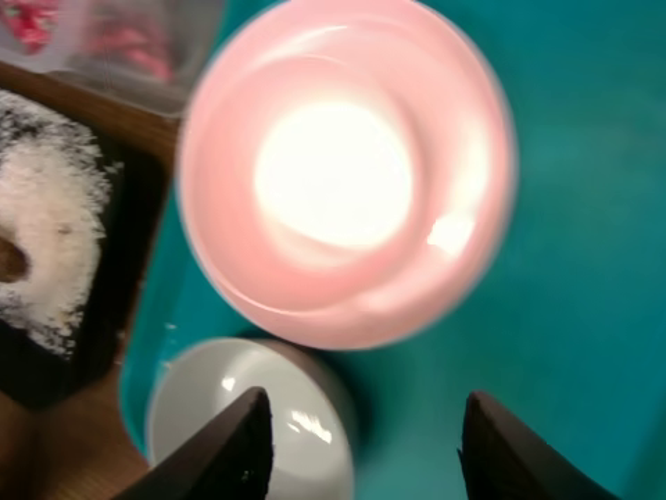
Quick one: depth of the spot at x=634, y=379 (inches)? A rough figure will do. 8 inches
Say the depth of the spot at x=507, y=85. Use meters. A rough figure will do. 0.22 meters
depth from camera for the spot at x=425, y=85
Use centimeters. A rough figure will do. 22 centimeters
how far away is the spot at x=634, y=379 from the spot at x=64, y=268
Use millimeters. 363 millimeters
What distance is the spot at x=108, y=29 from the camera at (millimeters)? 214 millimeters
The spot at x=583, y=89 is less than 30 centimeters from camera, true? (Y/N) Y
